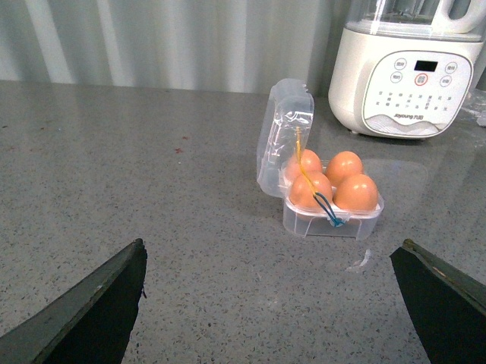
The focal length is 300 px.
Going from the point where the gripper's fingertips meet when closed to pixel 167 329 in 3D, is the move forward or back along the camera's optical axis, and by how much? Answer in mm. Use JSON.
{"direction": "forward", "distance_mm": 116}

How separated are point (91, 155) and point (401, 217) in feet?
1.387

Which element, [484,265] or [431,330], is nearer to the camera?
[431,330]

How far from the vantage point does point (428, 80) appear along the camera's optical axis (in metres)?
0.452

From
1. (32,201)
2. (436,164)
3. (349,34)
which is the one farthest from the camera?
(349,34)

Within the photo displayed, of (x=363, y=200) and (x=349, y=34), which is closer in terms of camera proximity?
(x=363, y=200)

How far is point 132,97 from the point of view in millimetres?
697

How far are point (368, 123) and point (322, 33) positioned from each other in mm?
301

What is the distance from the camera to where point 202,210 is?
33.9cm

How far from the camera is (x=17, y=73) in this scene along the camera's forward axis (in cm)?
74.9

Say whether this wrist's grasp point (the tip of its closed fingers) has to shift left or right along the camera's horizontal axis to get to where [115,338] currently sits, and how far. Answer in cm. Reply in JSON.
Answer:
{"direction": "left", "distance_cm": 4.3}

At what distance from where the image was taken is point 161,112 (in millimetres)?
614

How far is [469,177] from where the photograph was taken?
442 mm

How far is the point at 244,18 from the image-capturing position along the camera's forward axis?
66.7 centimetres

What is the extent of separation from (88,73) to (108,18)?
0.143m

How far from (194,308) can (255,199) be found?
0.161 m

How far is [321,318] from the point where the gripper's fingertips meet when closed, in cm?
16.1

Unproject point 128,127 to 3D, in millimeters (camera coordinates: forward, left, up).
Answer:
(538, 204, 106)

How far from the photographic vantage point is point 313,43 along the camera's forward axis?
2.261 ft

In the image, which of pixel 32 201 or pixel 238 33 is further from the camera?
pixel 238 33

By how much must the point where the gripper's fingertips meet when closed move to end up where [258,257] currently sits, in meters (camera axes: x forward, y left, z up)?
(0.181, -0.006, -0.045)

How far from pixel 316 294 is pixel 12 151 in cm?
46.0

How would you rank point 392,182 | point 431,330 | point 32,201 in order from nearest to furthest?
point 431,330 → point 32,201 → point 392,182

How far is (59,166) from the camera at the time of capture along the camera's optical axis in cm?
40.8

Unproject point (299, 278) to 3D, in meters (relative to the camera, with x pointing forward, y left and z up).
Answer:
(0.263, -0.050, -0.080)

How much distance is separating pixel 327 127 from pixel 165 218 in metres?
0.387

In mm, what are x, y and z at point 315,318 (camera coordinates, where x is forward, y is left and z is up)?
(231, -55, -101)
